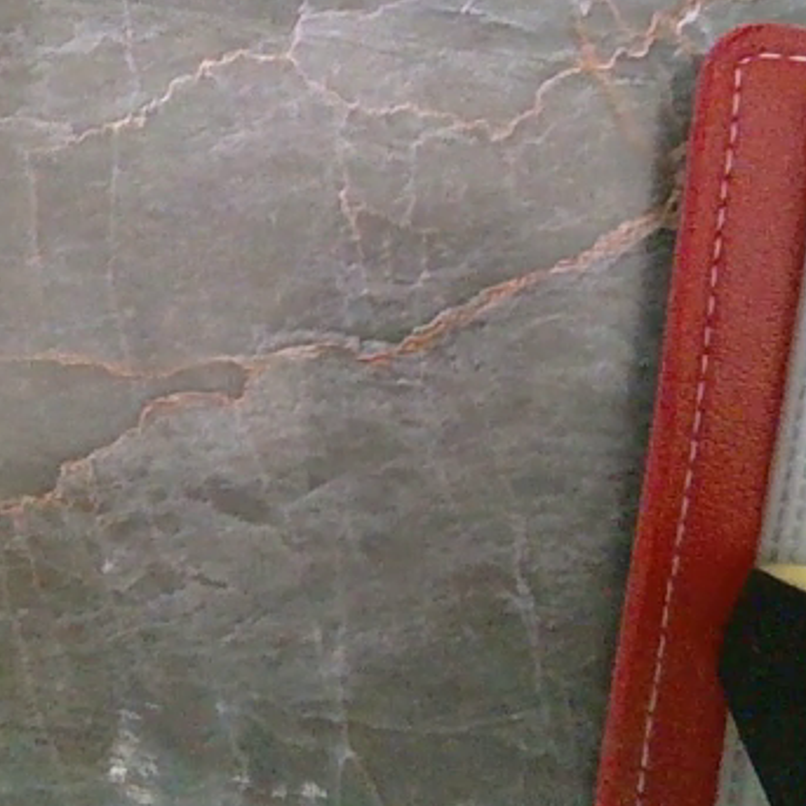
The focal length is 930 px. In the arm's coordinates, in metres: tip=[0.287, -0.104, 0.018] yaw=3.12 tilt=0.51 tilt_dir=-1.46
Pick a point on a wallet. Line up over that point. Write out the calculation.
Wallet: pixel (731, 337)
Where the gripper would land: (300, 581)
Offset right in the picture ≈ 0.046 m
Offset up in the picture ≈ 0.027 m
Picture right, in the arm's axes = (cos(yaw), sin(yaw)) = (cos(3.12), sin(3.12)) = (-1.000, 0.022)
Picture up, in the arm's axes = (-sin(yaw), cos(yaw)) = (-0.022, -1.000)
Move = offset right × picture right + offset up × picture up = 0.046 × (-1.000, 0.022) + 0.027 × (-0.022, -1.000) = (-0.047, -0.026) m
Target = tip + move = (0.287, -0.104) + (-0.047, -0.026) = (0.240, -0.130) m
Distance to move = √((-0.047)² + (-0.026)²) = 0.054 m
Already lined up (within 0.02 m)? 0.054 ≥ 0.02, so no
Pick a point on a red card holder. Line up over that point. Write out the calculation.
Red card holder: pixel (769, 78)
Where the gripper would land: (300, 581)
Offset right in the picture ≈ 0.051 m
Offset up in the picture ≈ 0.054 m
Picture right, in the arm's axes = (cos(yaw), sin(yaw)) = (cos(3.12), sin(3.12)) = (-1.000, 0.022)
Picture up, in the arm's axes = (-sin(yaw), cos(yaw)) = (-0.022, -1.000)
Move = offset right × picture right + offset up × picture up = 0.051 × (-1.000, 0.022) + 0.054 × (-0.022, -1.000) = (-0.052, -0.053) m
Target = tip + move = (0.287, -0.104) + (-0.052, -0.053) = (0.235, -0.157) m
Distance to move = √((-0.052)² + (-0.053)²) = 0.074 m
Already lined up (within 0.02 m)? 0.074 ≥ 0.02, so no
